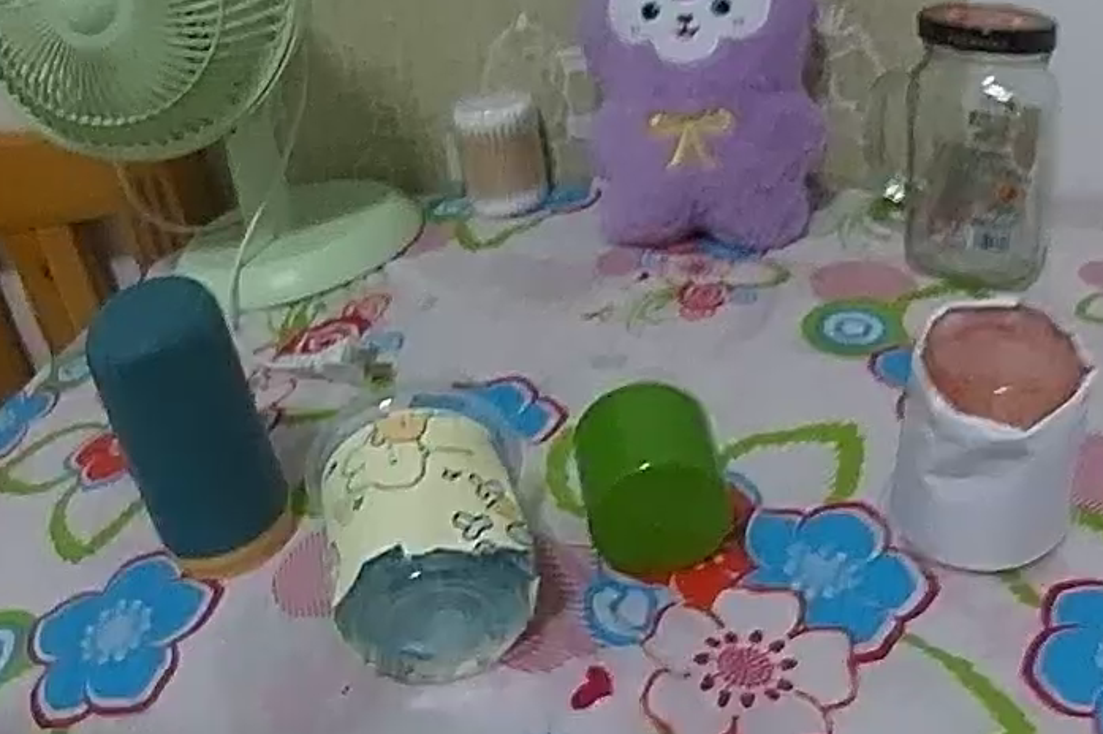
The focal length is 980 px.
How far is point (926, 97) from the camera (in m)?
0.442
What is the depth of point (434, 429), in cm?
30.7
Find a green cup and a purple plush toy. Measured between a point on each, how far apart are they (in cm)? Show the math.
Green cup: at (646, 456), depth ≈ 31.0 cm
Purple plush toy: at (698, 13), depth ≈ 48.6 cm
Difference in the image plane ≈ 25.0 cm
Depth difference = 48.6 - 31.0 = 17.6 cm
Distance = √(difference in the image plane² + depth difference²) = √(25.0² + 17.6²) = 30.6 cm
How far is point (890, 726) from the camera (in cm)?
27.3
